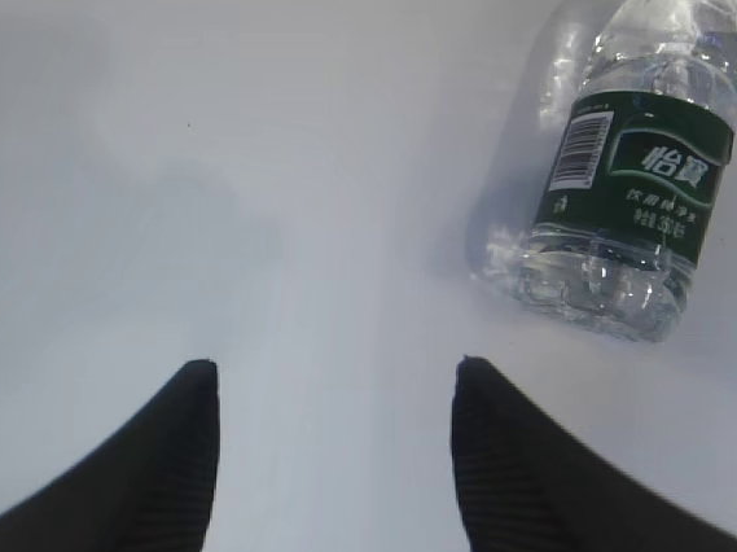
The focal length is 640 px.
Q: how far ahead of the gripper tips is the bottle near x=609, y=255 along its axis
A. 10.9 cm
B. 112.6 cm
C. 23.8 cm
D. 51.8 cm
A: A
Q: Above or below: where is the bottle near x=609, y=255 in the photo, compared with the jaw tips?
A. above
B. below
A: A
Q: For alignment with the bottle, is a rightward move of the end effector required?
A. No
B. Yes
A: B
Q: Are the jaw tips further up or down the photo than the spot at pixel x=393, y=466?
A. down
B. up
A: B
